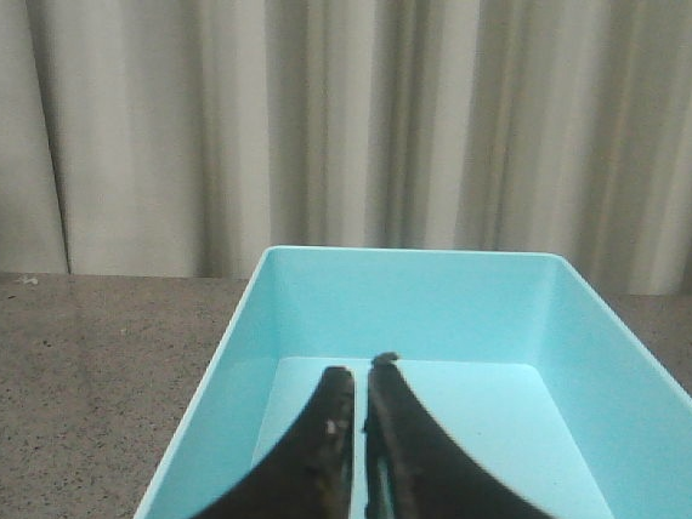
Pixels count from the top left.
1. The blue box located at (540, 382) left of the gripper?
no
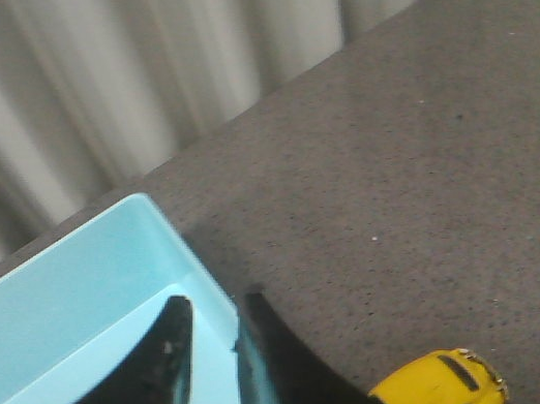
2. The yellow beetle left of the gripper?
no
